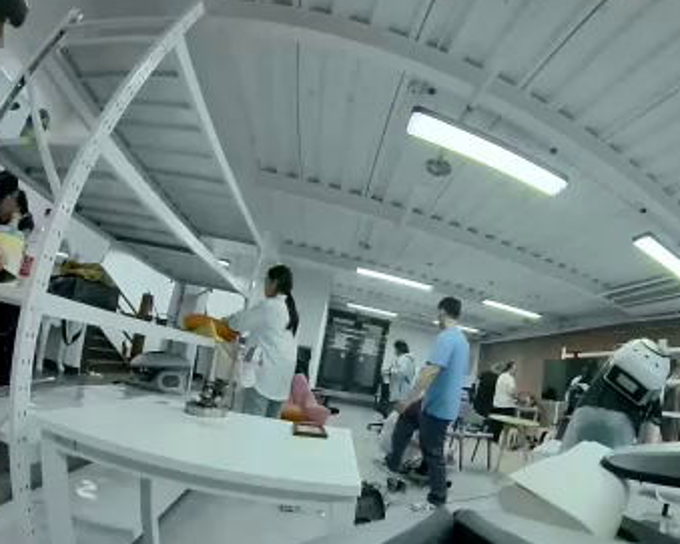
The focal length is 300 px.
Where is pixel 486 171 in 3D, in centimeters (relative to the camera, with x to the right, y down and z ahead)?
(118.1, -92.0, 243.2)

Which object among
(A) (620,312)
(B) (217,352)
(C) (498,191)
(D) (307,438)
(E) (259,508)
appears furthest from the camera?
(A) (620,312)

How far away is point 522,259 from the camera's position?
335.1cm

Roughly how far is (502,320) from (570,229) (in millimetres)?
2450

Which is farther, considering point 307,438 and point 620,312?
point 620,312

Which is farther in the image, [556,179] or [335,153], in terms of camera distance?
[335,153]

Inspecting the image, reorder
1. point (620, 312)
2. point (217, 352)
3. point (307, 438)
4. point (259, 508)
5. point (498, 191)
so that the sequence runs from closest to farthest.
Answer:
point (307, 438)
point (217, 352)
point (259, 508)
point (498, 191)
point (620, 312)

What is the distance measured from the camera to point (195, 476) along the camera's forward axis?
0.526 metres

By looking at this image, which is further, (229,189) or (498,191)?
(498,191)

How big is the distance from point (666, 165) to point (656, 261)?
1755 mm

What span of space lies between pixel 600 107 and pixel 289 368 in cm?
264.2

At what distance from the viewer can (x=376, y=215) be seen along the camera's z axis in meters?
3.366

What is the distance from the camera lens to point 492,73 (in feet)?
4.762

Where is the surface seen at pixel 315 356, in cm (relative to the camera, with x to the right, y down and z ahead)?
(-43.7, 136.9, 506.6)

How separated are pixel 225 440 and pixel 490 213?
10.178ft

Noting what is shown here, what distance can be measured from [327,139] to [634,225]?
2.981 meters

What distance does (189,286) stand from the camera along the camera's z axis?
8.256 ft

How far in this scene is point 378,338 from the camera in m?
5.164

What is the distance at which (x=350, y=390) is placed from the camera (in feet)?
16.427

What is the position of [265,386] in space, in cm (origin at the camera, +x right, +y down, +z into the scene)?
(-50.4, 70.4, 193.0)

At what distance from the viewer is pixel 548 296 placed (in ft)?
13.769

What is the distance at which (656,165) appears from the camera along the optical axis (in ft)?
4.828

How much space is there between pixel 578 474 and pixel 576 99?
7.313 ft
